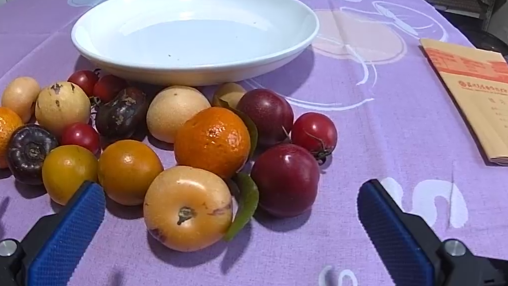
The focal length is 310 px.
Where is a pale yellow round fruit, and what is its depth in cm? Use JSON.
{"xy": [175, 105], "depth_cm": 20.6}
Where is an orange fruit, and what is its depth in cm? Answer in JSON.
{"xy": [214, 142], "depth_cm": 16.6}
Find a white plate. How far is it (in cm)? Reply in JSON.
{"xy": [180, 33], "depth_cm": 33.9}
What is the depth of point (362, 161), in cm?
19.9
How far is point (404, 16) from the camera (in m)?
0.437
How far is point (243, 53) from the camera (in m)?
0.303
